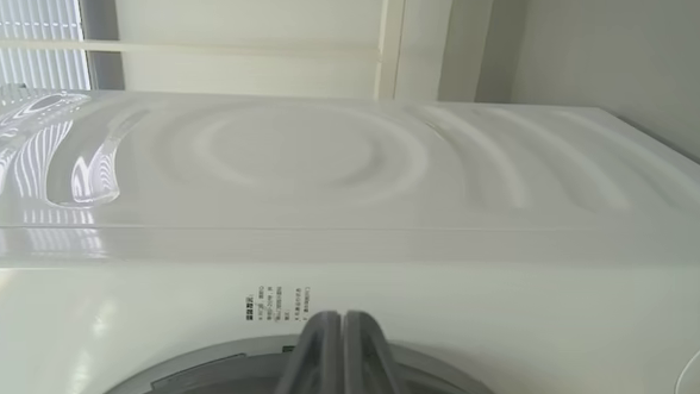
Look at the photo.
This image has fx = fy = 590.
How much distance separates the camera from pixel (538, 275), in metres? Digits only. 0.417
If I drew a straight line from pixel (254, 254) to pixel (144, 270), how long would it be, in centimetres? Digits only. 7.4
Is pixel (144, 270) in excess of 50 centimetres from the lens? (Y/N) N.
